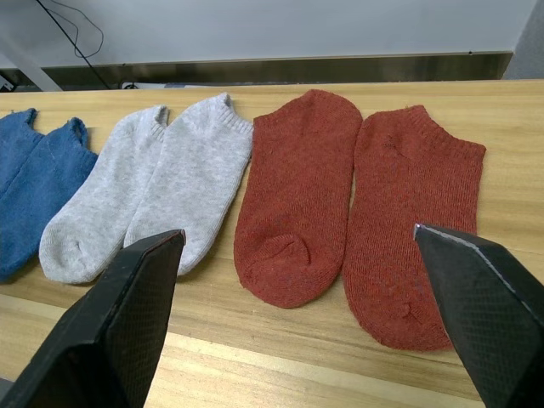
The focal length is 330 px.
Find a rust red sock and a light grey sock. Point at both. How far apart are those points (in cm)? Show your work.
Rust red sock: at (290, 237), depth ≈ 23.4 cm
Light grey sock: at (82, 238), depth ≈ 26.5 cm
Gap in the image plane ≈ 16.6 cm
Depth gap = 26.5 - 23.4 = 3.1 cm
Total distance = √(gap in the image plane² + depth gap²) = √(16.6² + 3.1²) = 16.9 cm
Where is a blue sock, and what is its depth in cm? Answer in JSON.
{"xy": [59, 165], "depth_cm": 32.5}
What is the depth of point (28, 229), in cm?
28.8
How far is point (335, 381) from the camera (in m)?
0.189
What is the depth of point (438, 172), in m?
0.243
